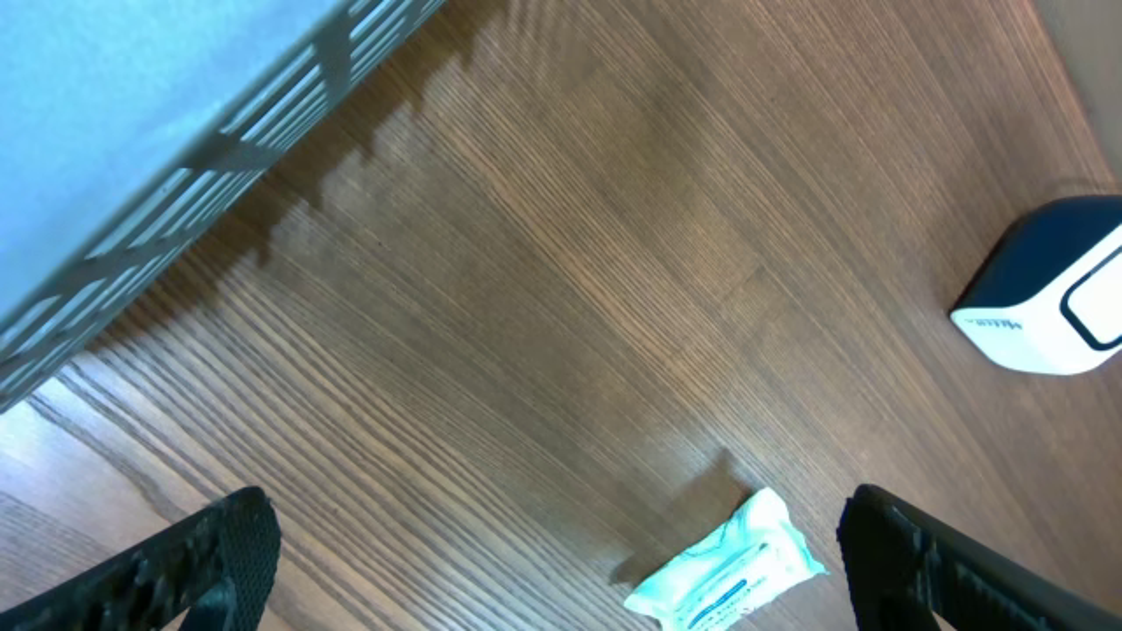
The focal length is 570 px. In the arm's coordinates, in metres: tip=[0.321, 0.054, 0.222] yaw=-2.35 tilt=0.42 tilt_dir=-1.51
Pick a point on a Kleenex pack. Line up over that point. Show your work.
Kleenex pack: at (749, 561)
Going straight down, the gripper lands at: (441, 315)
Offset right in the image ≈ 0.202 m
Offset up in the image ≈ -0.176 m
Image right, in the arm's axes = (cos(yaw), sin(yaw)) = (cos(-2.35), sin(-2.35)) = (-0.703, -0.711)
Image up, in the arm's axes = (-sin(yaw), cos(yaw)) = (0.711, -0.703)
Move = offset right · image right + offset up · image up = 0.202 · (-0.703, -0.711) + (-0.176) · (0.711, -0.703) = (-0.267, -0.020) m
Target = tip + move = (0.321, 0.054) + (-0.267, -0.020) = (0.054, 0.034) m
Distance to move = √((-0.267)² + (-0.020)²) = 0.268 m
Lined up before the move (within 0.02 m)? 0.268 ≥ 0.02, so no
